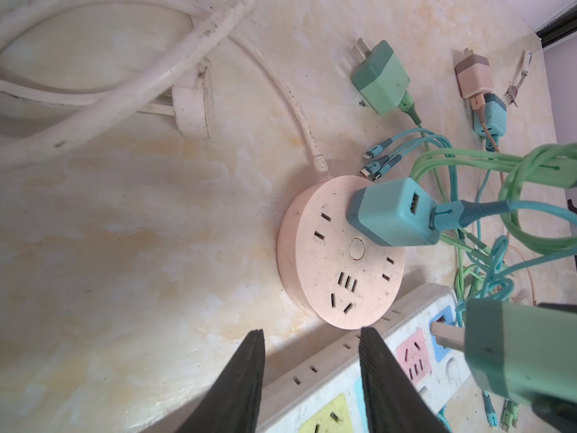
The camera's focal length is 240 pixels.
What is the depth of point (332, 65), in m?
0.22
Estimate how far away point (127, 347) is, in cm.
12.5
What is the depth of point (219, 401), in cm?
6.0
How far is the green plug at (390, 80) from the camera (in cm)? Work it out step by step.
Physical size ≈ 4.5 cm
Edge pixels: (364, 97), (405, 71)
Size in the image = √((405 - 364)² + (97 - 71)²) = 49 px
Distance from the camera = focal length · physical size / size in the image = 240 · 4.5 / 49 = 22.0 cm
